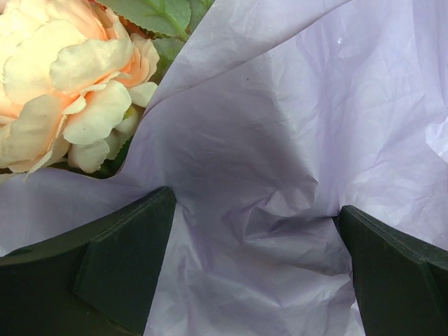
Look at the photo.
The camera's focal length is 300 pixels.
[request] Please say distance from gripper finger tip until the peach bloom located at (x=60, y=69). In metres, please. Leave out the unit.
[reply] 0.096
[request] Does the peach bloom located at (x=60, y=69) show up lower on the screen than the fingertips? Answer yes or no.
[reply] no
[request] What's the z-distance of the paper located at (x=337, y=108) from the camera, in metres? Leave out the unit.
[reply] 0.125
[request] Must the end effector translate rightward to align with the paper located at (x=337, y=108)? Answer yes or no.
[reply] yes
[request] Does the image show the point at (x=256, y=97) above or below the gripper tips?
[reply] above
